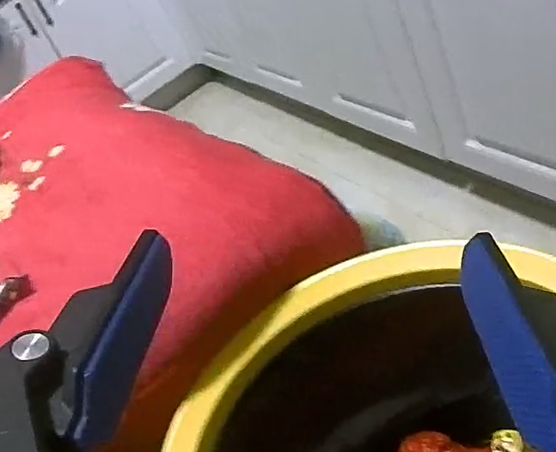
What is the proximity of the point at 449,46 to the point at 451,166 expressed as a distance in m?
0.402

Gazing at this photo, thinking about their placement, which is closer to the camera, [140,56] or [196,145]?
[196,145]

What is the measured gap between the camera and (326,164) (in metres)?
1.290

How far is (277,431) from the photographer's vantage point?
0.347 metres

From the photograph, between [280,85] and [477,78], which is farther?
[280,85]

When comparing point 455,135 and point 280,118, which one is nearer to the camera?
point 455,135

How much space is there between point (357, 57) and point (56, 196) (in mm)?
701

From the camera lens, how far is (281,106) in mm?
1577

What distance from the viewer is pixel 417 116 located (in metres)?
0.953

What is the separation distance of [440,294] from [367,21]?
0.678 m

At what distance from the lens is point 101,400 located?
0.088 m

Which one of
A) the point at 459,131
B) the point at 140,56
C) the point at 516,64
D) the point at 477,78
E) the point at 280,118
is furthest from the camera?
the point at 140,56

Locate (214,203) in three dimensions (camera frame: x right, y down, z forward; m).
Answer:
(-0.042, -0.014, 0.348)

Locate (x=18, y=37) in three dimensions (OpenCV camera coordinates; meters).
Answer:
(-0.879, -0.579, 1.525)

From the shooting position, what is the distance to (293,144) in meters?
1.414

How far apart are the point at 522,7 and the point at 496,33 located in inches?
2.85

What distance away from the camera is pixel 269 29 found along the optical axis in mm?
1214

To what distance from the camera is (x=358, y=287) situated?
0.328 metres

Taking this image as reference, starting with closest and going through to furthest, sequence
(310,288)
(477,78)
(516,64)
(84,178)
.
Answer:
(310,288), (84,178), (516,64), (477,78)

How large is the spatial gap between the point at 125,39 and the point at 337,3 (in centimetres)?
107.2

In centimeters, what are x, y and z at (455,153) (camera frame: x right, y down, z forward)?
(32.7, -12.7, 92.9)

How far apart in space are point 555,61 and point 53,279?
611mm

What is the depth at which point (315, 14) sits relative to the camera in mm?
986
